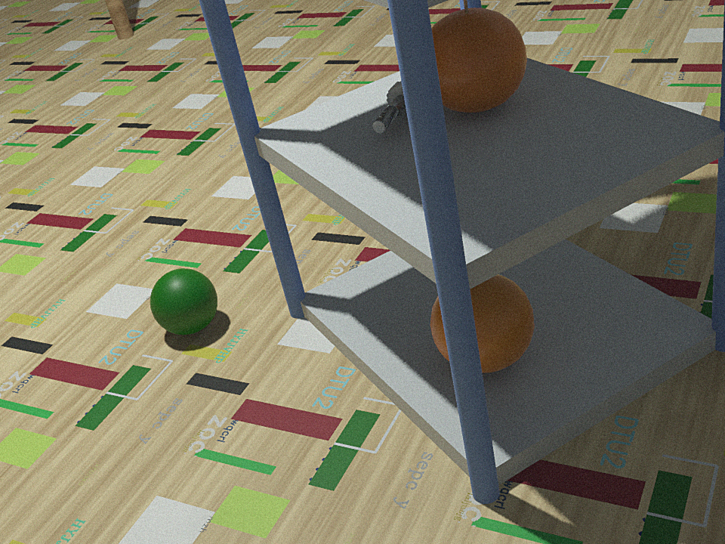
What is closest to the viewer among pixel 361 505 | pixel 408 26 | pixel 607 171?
pixel 408 26

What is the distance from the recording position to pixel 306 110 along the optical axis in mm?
678

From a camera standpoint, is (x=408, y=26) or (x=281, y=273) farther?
(x=281, y=273)

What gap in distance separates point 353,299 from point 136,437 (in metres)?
0.203

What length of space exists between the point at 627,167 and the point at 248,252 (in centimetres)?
43.3

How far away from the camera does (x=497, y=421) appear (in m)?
0.583

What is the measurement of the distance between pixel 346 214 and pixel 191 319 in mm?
229

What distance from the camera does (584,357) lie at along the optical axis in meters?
0.618

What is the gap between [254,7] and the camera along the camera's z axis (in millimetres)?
1547

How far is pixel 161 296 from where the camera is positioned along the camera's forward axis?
729mm

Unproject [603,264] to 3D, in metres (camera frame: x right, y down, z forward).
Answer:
(0.192, -0.006, 0.704)

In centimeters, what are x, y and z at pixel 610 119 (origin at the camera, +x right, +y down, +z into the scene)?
(16.1, -9.9, 57.2)

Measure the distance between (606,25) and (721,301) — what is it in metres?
0.674

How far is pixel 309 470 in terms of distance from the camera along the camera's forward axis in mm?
601

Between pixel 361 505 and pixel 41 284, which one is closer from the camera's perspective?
pixel 361 505

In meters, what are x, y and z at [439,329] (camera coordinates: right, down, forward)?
(0.052, 0.039, 0.602)

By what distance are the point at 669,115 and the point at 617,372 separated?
0.173 m

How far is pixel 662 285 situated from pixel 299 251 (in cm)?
33.2

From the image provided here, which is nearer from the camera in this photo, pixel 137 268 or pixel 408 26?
pixel 408 26

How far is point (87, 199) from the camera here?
1024 millimetres

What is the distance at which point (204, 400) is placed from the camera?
2.242ft

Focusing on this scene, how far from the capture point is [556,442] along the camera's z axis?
0.572 meters

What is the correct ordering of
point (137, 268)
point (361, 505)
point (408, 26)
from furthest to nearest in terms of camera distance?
point (137, 268), point (361, 505), point (408, 26)
